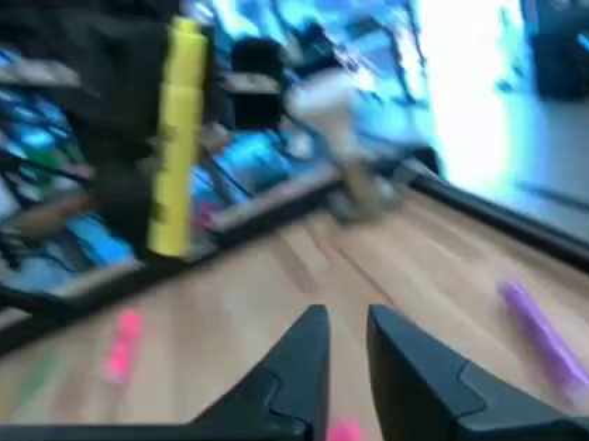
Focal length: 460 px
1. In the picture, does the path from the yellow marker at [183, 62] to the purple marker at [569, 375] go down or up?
Down.
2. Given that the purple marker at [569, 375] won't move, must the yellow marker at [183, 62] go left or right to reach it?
Right.
